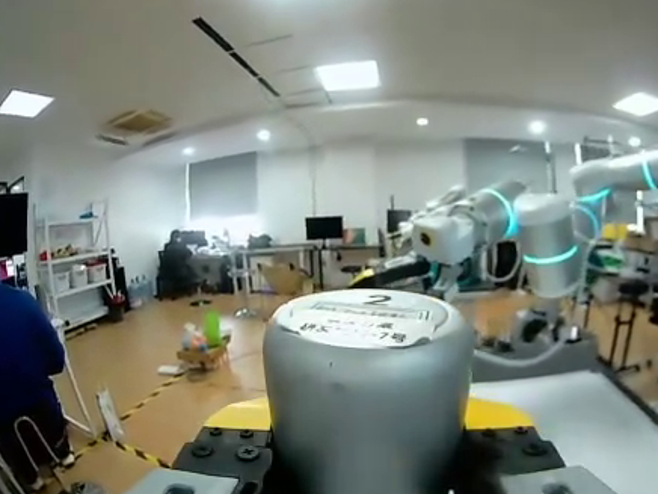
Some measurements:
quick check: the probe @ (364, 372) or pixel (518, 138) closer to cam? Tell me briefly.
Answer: the probe @ (364, 372)
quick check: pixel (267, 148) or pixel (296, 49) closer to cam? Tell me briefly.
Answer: pixel (296, 49)
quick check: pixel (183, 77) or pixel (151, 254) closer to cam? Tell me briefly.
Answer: pixel (183, 77)
